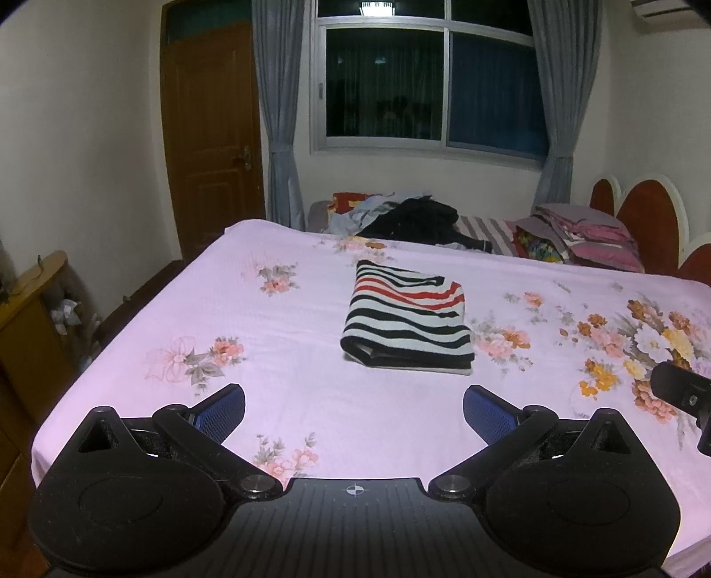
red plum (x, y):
no red plum in this image
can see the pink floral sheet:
yes
